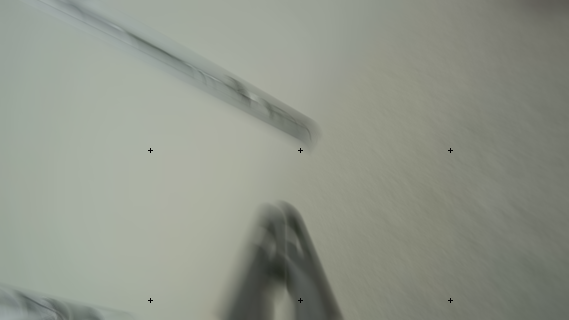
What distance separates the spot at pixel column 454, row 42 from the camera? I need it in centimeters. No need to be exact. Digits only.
23
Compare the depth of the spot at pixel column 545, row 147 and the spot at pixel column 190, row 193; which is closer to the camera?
spot at pixel column 545, row 147
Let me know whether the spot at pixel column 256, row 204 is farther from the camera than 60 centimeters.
yes
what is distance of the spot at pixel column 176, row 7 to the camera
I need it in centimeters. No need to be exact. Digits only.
60
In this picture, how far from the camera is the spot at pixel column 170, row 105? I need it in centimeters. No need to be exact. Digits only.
67
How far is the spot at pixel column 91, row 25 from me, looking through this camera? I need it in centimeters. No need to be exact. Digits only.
58
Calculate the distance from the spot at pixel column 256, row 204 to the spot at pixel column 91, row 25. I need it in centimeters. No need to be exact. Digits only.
58
